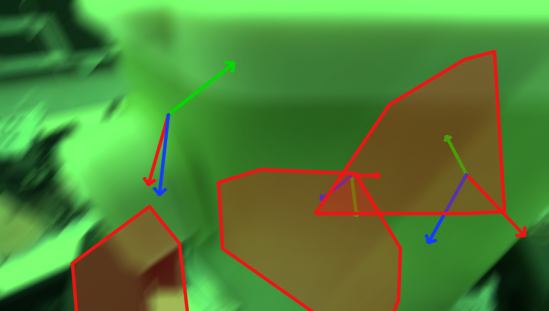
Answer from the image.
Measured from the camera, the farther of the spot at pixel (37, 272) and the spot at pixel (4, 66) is the spot at pixel (4, 66).
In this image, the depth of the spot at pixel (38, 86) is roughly 167 cm.
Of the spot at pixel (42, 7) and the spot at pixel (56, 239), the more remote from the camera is the spot at pixel (42, 7).
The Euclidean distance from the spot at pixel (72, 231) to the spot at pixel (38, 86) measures 170 cm.
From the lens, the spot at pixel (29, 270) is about 38 cm away.
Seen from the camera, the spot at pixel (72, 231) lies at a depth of 42 cm.
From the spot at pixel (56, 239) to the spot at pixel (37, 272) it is 4 cm.
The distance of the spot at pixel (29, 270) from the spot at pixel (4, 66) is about 175 cm.
